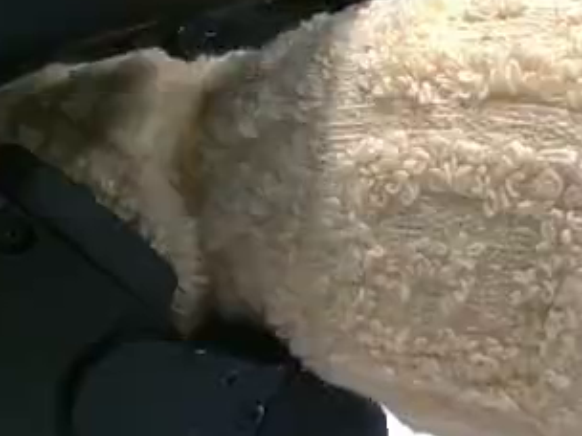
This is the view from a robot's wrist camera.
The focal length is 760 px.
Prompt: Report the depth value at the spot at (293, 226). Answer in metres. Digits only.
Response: 0.092

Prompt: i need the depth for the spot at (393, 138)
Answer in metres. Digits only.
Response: 0.088

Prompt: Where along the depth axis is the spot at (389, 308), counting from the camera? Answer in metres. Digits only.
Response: 0.090

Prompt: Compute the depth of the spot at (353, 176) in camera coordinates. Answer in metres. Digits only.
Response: 0.089

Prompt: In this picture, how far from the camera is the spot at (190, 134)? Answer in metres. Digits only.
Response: 0.098

